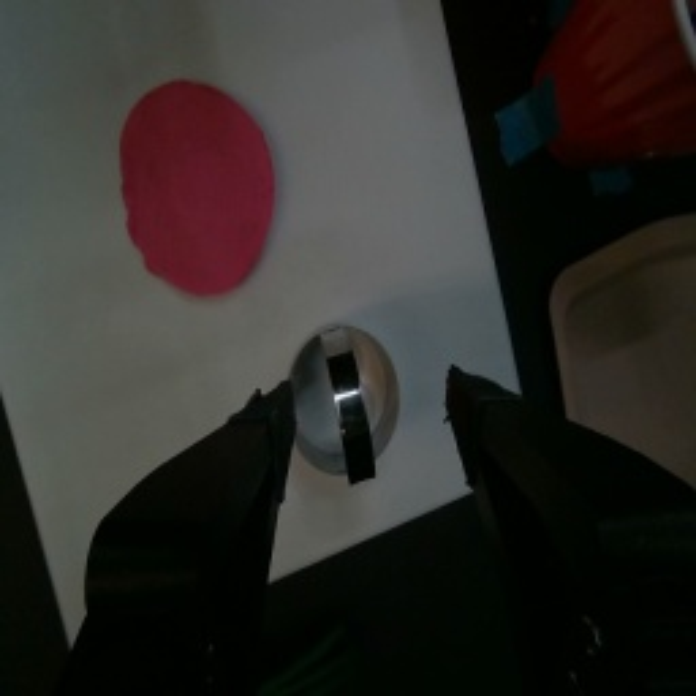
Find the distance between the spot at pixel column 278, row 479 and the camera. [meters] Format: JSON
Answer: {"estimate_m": 0.126}
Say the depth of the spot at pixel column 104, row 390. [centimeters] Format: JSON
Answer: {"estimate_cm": 22.3}
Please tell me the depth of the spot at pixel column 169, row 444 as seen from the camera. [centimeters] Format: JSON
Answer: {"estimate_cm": 23.0}
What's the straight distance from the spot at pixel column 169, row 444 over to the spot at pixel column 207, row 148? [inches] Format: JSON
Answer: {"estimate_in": 4.7}
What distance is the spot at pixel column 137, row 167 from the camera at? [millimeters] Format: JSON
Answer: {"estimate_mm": 217}
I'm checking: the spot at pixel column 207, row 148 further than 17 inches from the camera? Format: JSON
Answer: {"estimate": false}
